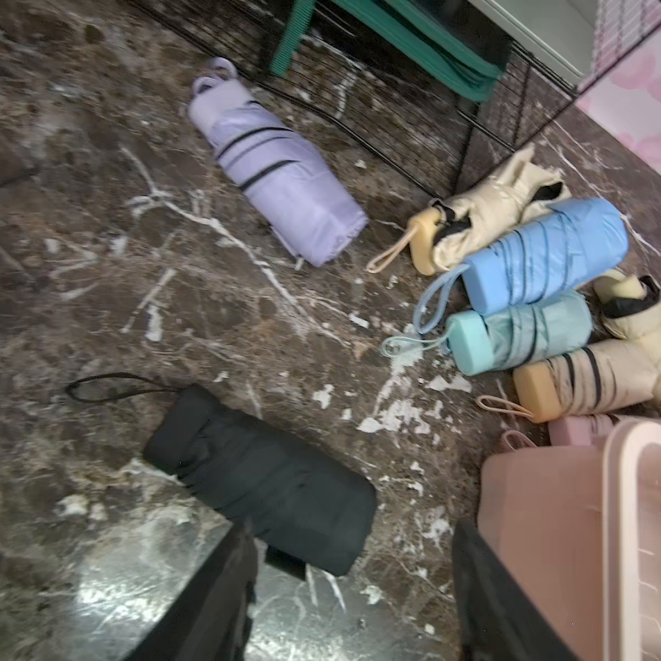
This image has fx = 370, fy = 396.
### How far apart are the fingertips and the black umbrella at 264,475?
about 16.3 cm

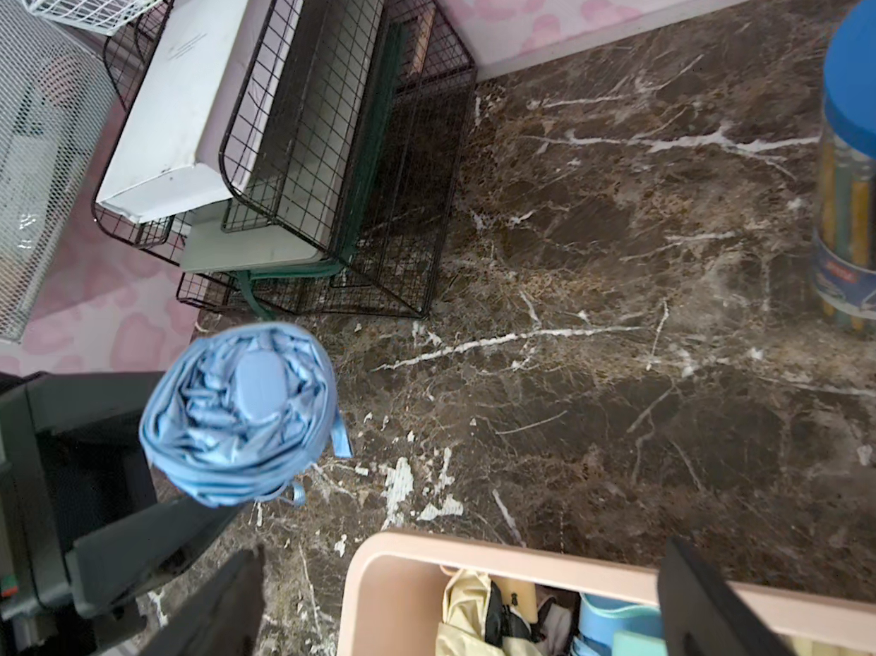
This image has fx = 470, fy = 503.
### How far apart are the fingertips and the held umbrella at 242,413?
about 8.4 cm

